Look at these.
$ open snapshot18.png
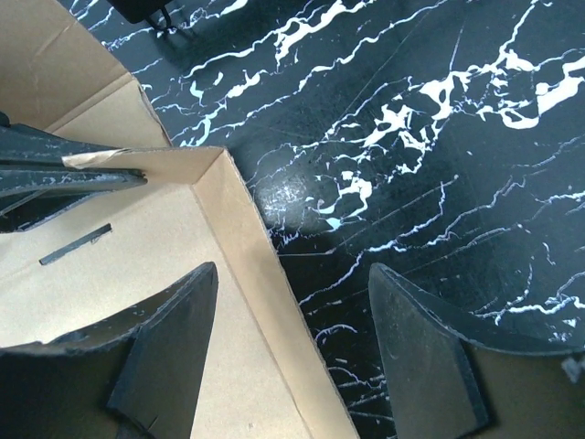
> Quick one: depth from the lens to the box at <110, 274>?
About 209 mm from the camera.
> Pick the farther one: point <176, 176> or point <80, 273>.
Point <80, 273> is farther.
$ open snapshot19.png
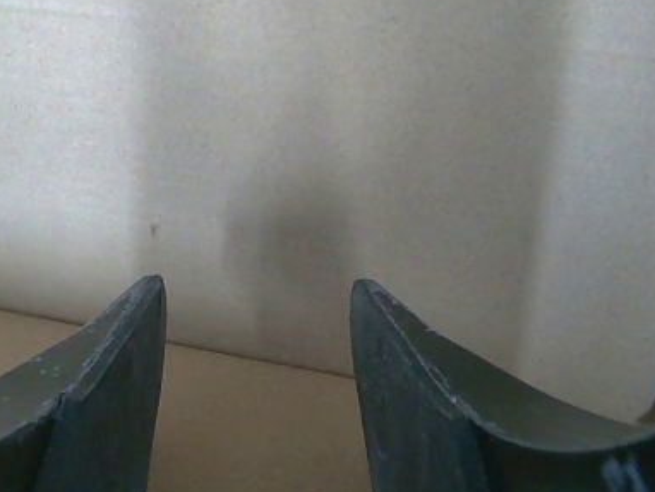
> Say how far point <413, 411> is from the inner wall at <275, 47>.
They're about 99 mm apart.
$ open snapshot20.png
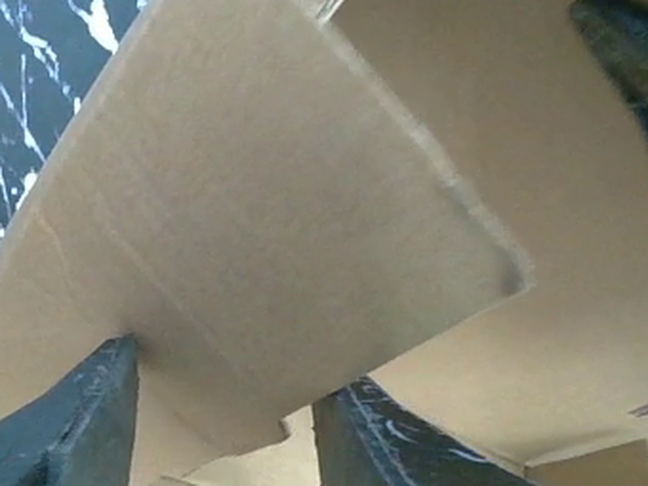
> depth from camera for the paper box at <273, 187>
Maybe 103 mm.
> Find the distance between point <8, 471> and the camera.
The camera is 80 mm from point <8, 471>.
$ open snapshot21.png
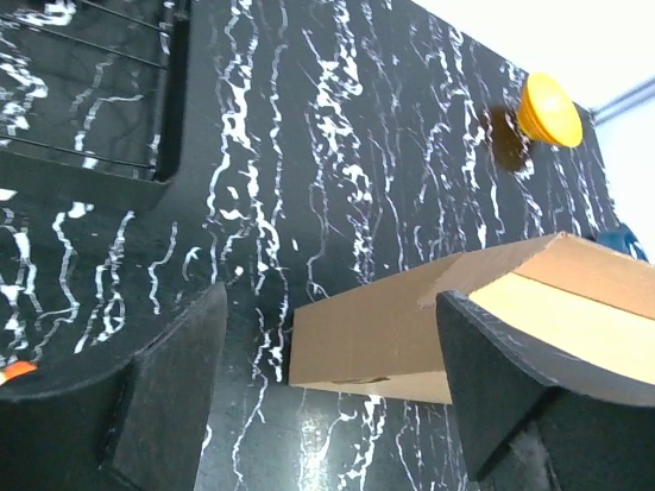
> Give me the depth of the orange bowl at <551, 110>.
I'd say 699 mm.
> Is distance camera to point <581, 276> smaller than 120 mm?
No.
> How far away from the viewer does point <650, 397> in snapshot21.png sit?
It's about 60 mm away.
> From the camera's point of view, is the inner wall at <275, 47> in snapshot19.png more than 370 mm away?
No.
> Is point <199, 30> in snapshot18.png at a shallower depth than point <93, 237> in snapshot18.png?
No.
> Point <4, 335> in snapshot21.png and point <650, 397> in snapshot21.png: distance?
I'd say 320 mm.
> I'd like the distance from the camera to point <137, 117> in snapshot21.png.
365 mm.
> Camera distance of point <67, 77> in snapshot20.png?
Somewhere near 301 mm.
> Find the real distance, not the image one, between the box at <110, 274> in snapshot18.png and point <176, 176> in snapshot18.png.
Close to 80 mm.
